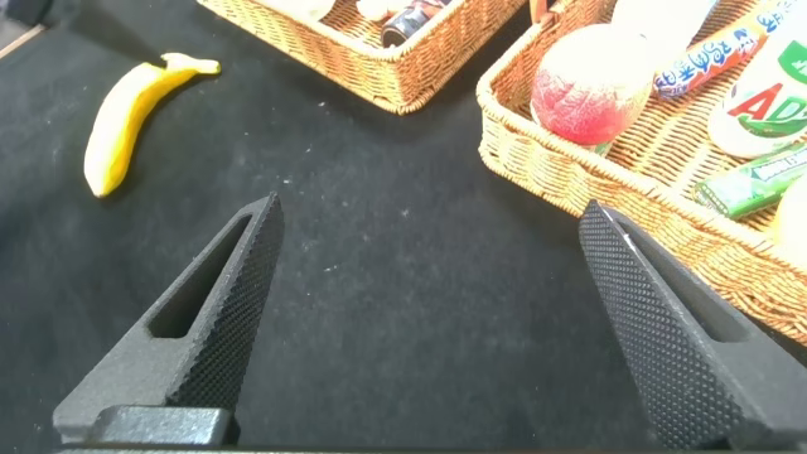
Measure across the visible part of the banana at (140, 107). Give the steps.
Actual size ≈ 16.3 cm
Edges: (84, 171), (187, 55)
Size in the image = √((187 − 84)² + (171 − 55)²) = 155 px
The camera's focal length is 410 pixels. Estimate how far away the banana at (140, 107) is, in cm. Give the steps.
Depth = focal length × actual size ÷ size in the image = 410 × 16.3 ÷ 155 = 43.1 cm
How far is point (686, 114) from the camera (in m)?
0.313
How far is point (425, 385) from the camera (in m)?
0.265
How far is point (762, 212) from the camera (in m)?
0.266
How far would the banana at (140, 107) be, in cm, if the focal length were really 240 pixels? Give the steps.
Depth = focal length × actual size ÷ size in the image = 240 × 16.3 ÷ 155 = 25.2 cm
